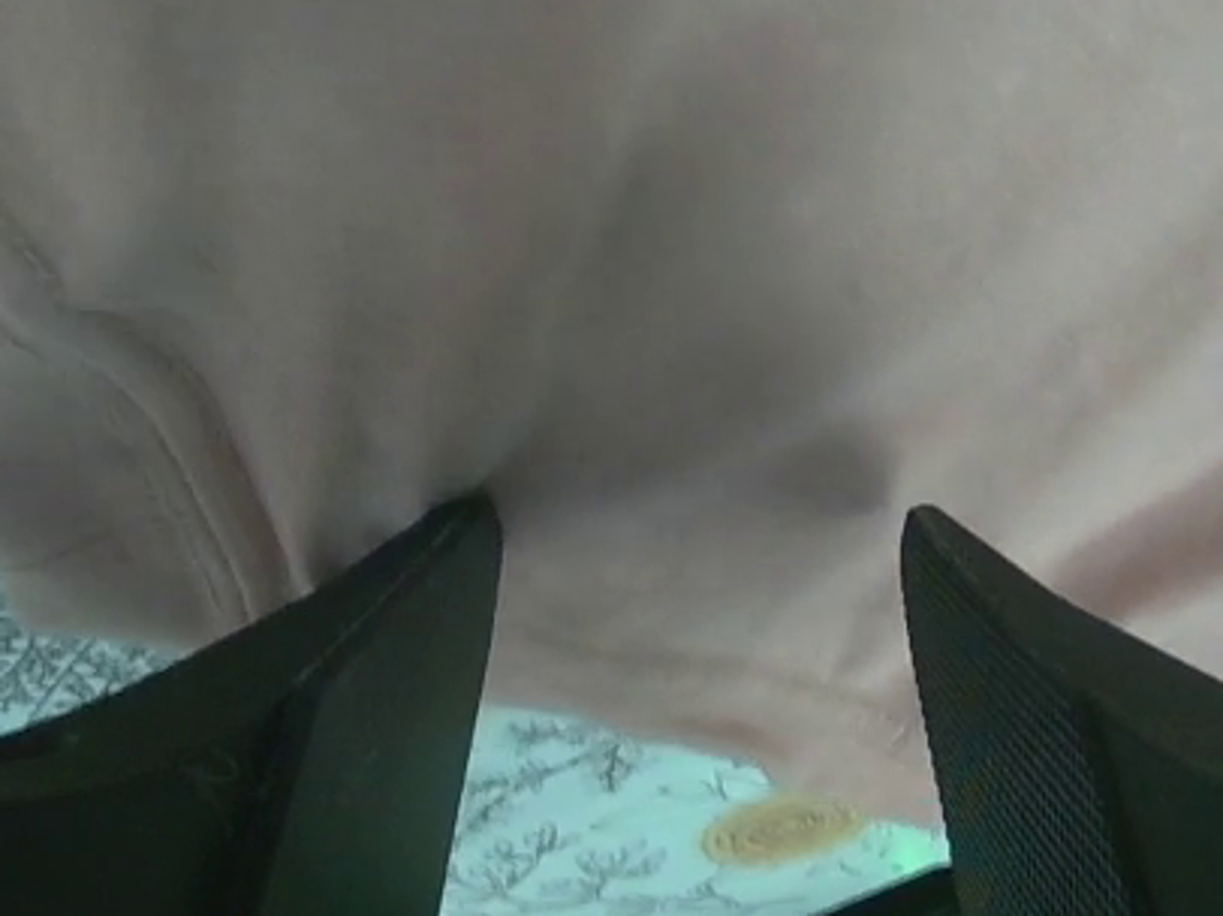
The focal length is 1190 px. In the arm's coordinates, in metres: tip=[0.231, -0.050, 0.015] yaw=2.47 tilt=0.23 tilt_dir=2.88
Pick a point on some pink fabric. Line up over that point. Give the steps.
Pink fabric: pixel (718, 106)
Going straight down, the gripper lands at: (684, 507)
Error right in the image ≈ 0.004 m
Error up in the image ≈ 0.058 m
Image right, in the arm's axes = (cos(yaw), sin(yaw)) = (cos(2.47), sin(2.47)) = (-0.783, 0.622)
Image up, in the arm's axes = (-sin(yaw), cos(yaw)) = (-0.622, -0.783)
Move = error right · image right + error up · image up = 0.004 · (-0.783, 0.622) + 0.058 · (-0.622, -0.783) = (-0.039, -0.043) m
Target = tip + move = (0.231, -0.050) + (-0.039, -0.043) = (0.192, -0.093) m
Distance to move = √((-0.039)² + (-0.043)²) = 0.058 m
Lined up before the move (within 0.02 m)? 0.058 ≥ 0.02, so no
